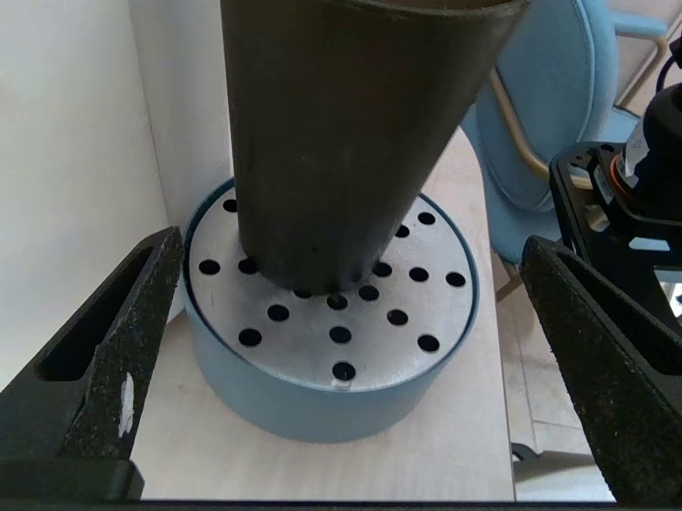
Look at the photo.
From where the picture was taken, the point at (x=459, y=47) is about 3.9 inches away.
Looking at the point at (x=395, y=479) and the point at (x=22, y=276), the camera sits closer to the point at (x=22, y=276).
The depth at the point at (x=626, y=150) is 15.1 inches.
Of the point at (x=379, y=42) and the point at (x=545, y=75), the lower depth value goes to the point at (x=379, y=42).
In this image, the depth of the point at (x=165, y=451) is roughly 7.4 inches.
